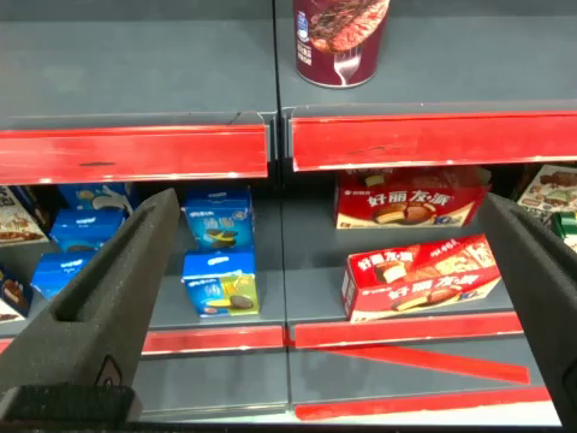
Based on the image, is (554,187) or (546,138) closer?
(546,138)

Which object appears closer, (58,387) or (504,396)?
(58,387)

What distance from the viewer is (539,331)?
0.300ft

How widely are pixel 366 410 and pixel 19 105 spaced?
77.8cm

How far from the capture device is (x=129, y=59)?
0.332 m

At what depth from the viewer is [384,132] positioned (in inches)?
10.89

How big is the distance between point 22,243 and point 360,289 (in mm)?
512

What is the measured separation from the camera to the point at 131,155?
0.277m

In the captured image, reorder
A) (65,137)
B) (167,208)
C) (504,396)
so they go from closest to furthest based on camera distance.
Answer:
(167,208), (65,137), (504,396)

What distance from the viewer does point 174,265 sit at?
58.2 centimetres

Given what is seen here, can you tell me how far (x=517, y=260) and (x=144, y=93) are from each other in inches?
11.29

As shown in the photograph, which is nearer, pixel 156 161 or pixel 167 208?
pixel 167 208

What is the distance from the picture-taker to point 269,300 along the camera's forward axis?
1.849ft

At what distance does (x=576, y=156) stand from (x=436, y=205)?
12.29 inches

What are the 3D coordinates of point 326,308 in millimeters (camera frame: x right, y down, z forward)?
(53, 129, 555)

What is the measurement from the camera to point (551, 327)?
0.086 m

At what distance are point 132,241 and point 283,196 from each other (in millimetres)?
573

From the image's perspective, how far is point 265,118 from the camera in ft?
0.913

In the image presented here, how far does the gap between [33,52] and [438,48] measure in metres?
0.335

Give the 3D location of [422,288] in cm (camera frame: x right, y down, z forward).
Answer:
(17.2, 9.2, 50.2)

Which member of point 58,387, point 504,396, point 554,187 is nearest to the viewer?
point 58,387

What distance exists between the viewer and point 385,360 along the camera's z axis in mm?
814

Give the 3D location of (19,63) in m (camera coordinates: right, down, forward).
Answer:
(-0.217, -0.124, 0.326)
